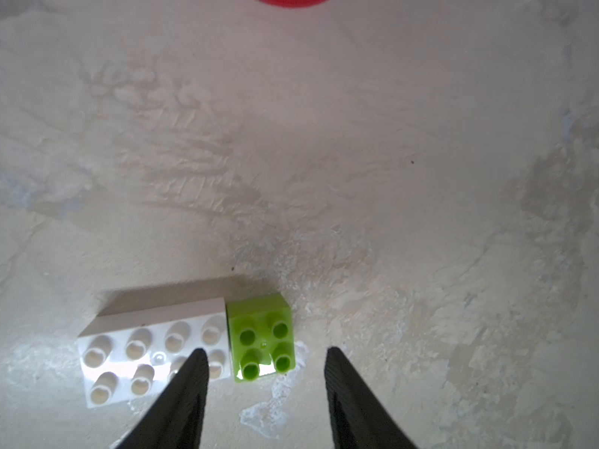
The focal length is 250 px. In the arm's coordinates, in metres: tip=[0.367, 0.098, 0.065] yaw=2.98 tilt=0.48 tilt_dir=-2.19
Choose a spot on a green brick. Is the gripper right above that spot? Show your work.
Green brick: at (260, 323)
Where the gripper would land: (255, 331)
Error right in the picture ~ 0.003 m
Error up in the picture ~ 0.002 m
Picture right, in the arm's axes = (cos(yaw), sin(yaw)) = (cos(2.98), sin(2.98)) = (-0.987, 0.161)
Picture up, in the arm's axes = (-sin(yaw), cos(yaw)) = (-0.161, -0.987)
Move = error right * picture right + error up * picture up = 0.003 * (-0.987, 0.161) + 0.002 * (-0.161, -0.987) = (-0.003, -0.001) m
Goal = tip + move = (0.367, 0.098) + (-0.003, -0.001) = (0.364, 0.097) m
Length of the move = sqrt((-0.003)**2 + (-0.001)**2) = 0.003 m
Lined up (within 0.02 m)? 0.003 < 0.02, so yes
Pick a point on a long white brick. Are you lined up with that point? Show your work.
Long white brick: at (144, 350)
Where the gripper would land: (255, 331)
Error right in the picture ~ -0.050 m
Error up in the picture ~ -0.004 m
Picture right, in the arm's axes = (cos(yaw), sin(yaw)) = (cos(2.98), sin(2.98)) = (-0.987, 0.161)
Picture up, in the arm's axes = (-sin(yaw), cos(yaw)) = (-0.161, -0.987)
Move = error right * picture right + error up * picture up = -0.050 * (-0.987, 0.161) + (-0.004) * (-0.161, -0.987) = (0.050, -0.004) m
Goal = tip + move = (0.367, 0.098) + (0.050, -0.004) = (0.417, 0.094) m
Length of the move = sqrt(0.050**2 + (-0.004)**2) = 0.050 m
Lined up (within 0.02 m)? 0.050 >= 0.02, so no
